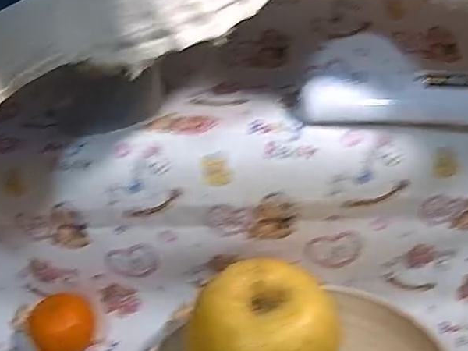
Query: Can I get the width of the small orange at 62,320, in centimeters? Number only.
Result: 4.7
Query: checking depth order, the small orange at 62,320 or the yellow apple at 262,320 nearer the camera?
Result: yellow apple
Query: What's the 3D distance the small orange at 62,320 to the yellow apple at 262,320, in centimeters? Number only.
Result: 15.2
